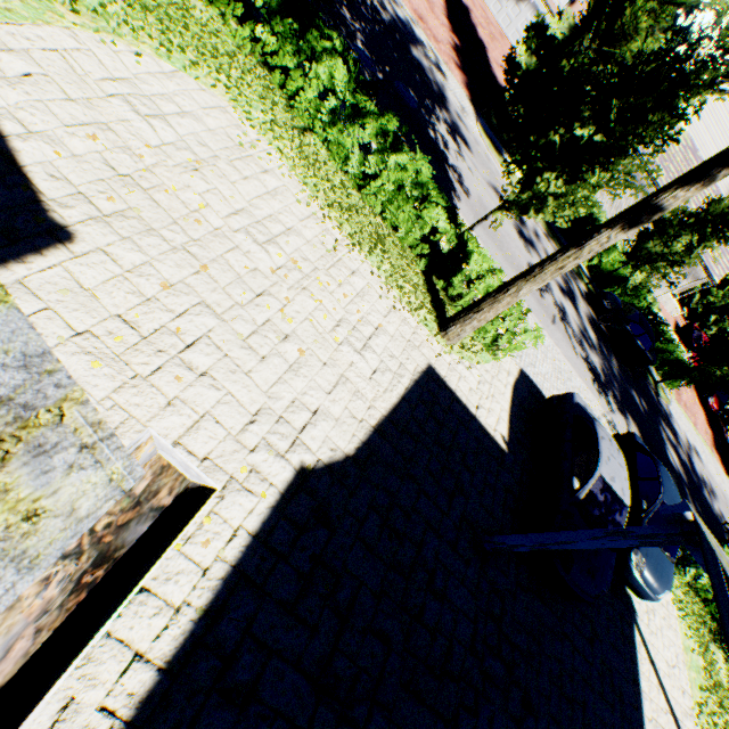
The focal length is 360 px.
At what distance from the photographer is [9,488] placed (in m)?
0.67

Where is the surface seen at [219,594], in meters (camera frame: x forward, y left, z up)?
(3.89, 1.55, -2.45)

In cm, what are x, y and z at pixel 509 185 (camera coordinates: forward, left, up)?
(981, -391, 483)

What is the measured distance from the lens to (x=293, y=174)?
7520 mm

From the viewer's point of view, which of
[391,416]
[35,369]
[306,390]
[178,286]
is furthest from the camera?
[391,416]

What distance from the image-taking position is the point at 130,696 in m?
3.18

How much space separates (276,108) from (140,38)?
260cm

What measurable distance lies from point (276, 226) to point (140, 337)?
3.31 m

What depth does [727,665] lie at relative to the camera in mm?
12516

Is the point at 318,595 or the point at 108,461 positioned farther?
the point at 318,595

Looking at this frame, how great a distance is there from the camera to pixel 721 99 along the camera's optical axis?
7.32 metres

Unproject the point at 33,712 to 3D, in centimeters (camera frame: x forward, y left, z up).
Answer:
(73, 67, -70)

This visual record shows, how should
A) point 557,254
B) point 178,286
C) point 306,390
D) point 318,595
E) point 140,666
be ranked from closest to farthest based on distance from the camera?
1. point 140,666
2. point 318,595
3. point 178,286
4. point 306,390
5. point 557,254

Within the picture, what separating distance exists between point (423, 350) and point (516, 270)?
8.50 meters

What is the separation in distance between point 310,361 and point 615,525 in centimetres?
752

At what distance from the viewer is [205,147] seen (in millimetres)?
6238

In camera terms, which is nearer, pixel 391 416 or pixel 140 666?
pixel 140 666

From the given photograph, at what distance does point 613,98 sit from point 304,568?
1110 centimetres

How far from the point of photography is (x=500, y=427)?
29.5ft

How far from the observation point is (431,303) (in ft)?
29.6

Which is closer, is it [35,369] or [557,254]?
[35,369]

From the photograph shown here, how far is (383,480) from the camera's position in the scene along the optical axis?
5.95m

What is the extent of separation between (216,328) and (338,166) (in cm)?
559
